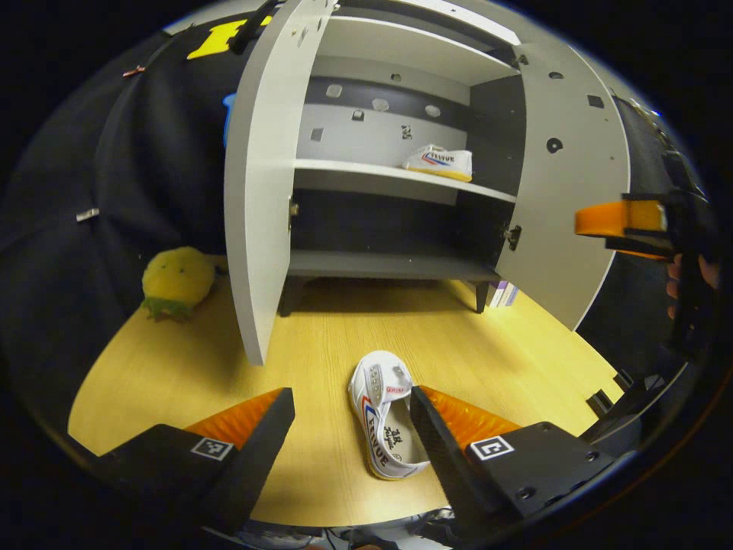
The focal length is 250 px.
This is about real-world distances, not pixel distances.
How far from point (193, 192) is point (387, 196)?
2.005ft

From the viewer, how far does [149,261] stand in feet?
2.078

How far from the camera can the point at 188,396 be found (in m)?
0.248

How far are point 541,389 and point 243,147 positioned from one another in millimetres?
582

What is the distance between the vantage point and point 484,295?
1.823 feet

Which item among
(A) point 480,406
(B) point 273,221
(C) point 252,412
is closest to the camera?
(C) point 252,412

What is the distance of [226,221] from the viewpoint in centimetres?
14.0

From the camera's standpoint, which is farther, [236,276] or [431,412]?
[236,276]

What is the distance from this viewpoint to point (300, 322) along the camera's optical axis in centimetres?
47.4

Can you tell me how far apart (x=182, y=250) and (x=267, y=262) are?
0.344 m

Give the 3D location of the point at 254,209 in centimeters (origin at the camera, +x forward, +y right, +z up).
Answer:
(16.4, -8.3, 5.6)

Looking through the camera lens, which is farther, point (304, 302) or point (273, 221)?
point (304, 302)

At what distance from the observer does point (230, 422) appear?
0.089 meters

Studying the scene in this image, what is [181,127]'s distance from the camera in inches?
18.20

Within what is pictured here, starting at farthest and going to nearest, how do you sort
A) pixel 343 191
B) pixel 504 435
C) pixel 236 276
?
pixel 343 191 → pixel 236 276 → pixel 504 435

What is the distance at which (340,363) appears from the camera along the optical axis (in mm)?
385

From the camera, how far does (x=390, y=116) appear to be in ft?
1.836

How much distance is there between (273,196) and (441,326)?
44.8 centimetres

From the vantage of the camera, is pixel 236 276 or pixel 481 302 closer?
pixel 236 276

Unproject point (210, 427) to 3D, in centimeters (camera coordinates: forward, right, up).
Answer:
(7.8, -7.5, -8.5)

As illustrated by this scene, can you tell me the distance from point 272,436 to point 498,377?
1.386 ft

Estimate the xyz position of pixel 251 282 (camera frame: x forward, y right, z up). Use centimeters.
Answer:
(17.6, -9.0, -0.6)

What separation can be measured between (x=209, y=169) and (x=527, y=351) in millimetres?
1036
